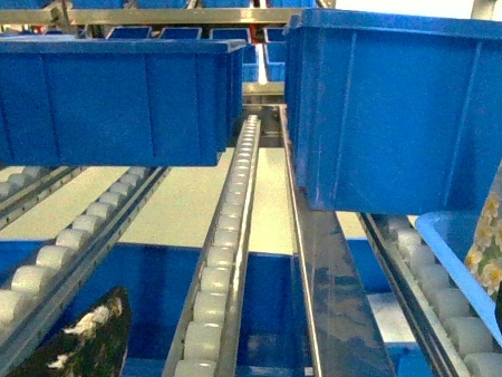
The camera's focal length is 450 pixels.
Estimate how far the conveyor at column 214, row 301 sits to the left or right of the gripper tips.

left 5.6 cm

How far is the conveyor at column 214, row 301 in front of your fingers, counting only the gripper's forward direction?

around 16.7 cm

What vertical offset, in the gripper frame, lies between the conveyor at column 214, row 301 and the gripper's approach axis?

down 16.0 cm

